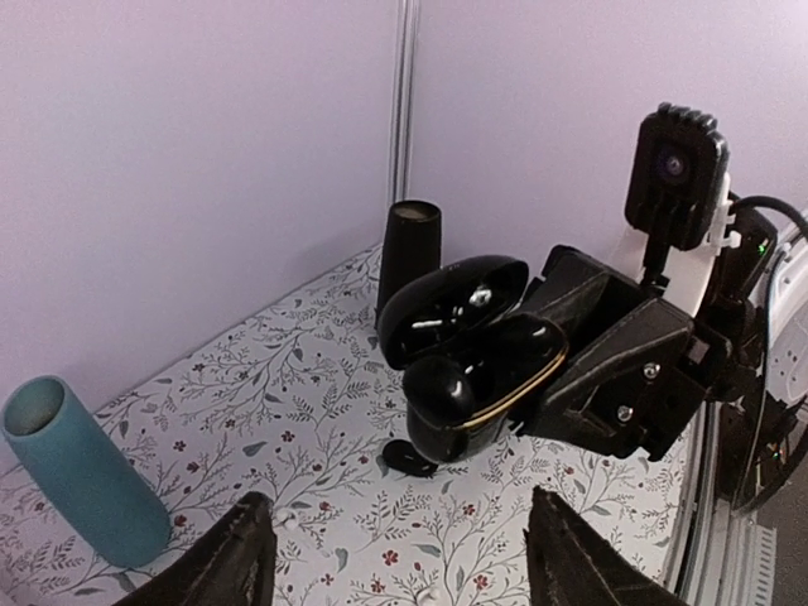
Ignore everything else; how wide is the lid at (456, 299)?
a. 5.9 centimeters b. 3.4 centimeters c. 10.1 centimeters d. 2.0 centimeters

d

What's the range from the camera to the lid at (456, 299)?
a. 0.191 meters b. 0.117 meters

b

